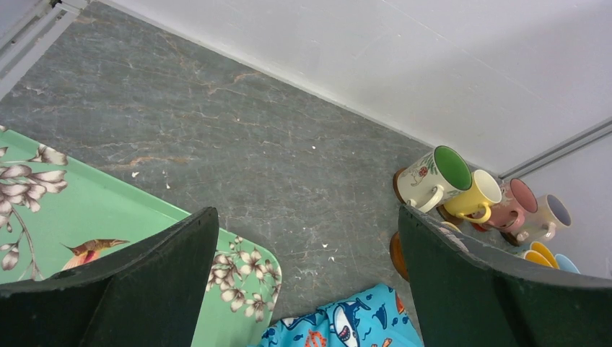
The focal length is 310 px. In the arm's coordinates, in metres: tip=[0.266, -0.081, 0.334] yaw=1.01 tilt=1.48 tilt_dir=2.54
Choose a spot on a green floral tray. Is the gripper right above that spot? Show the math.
Green floral tray: at (75, 213)
Spot straight below the gripper: (193, 318)
Error right in the picture ≈ -0.164 m
Error up in the picture ≈ 0.107 m
Picture right, in the arm's axes = (cos(yaw), sin(yaw)) = (cos(1.01), sin(1.01)) = (0.532, 0.847)
Picture up, in the arm's axes = (-sin(yaw), cos(yaw)) = (-0.847, 0.532)
Move = error right × picture right + error up × picture up = -0.164 × (0.532, 0.847) + 0.107 × (-0.847, 0.532) = (-0.178, -0.082) m
Goal = tip + move = (0.266, -0.081) + (-0.178, -0.082) = (0.088, -0.163) m
Length of the move = √((-0.178)² + (-0.082)²) = 0.196 m
Lined up (within 0.02 m)? 0.196 ≥ 0.02, so no
